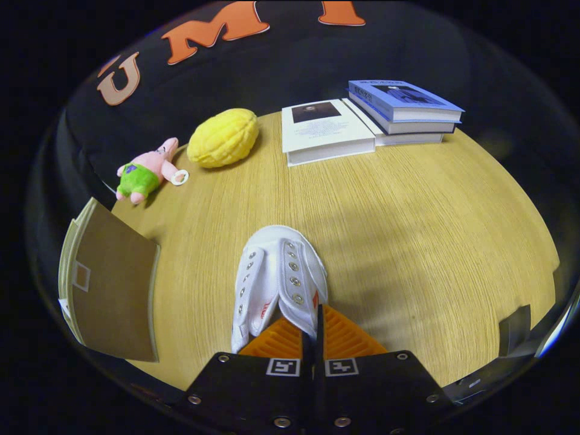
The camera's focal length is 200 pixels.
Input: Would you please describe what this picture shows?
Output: A gripper with orange fingers is positioned at a white shoe on a wooden surface, with books, a yellow plush, a pink and green soft toy and a brown folder-like object around it.
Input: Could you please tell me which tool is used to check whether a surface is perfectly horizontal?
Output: A spirit level
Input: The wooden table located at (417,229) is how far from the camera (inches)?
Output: 9.1 inches.
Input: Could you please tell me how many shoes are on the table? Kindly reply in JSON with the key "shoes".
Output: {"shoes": 1}
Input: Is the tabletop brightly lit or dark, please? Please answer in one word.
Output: Bright
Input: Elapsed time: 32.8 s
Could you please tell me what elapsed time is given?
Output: The elapsed time given is 32.8 s.
